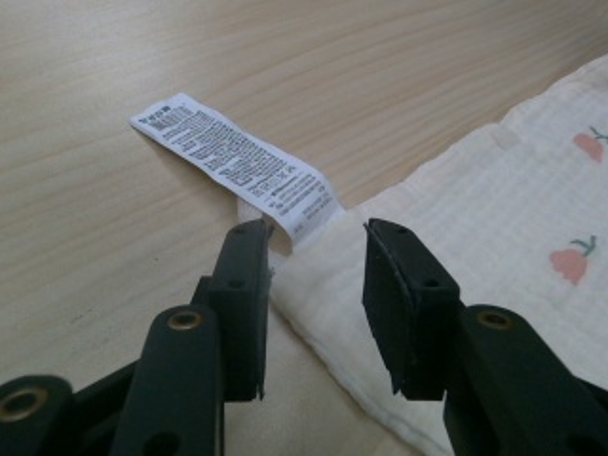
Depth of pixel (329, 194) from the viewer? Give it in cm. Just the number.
15.8
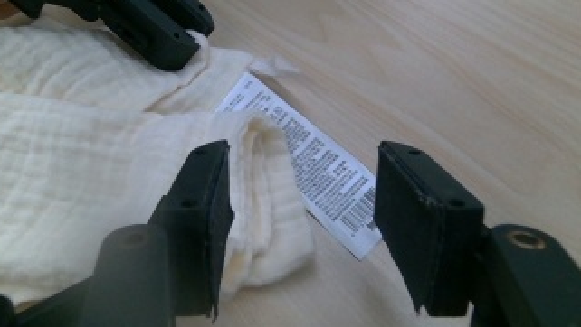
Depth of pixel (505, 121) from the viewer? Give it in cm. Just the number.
16.3
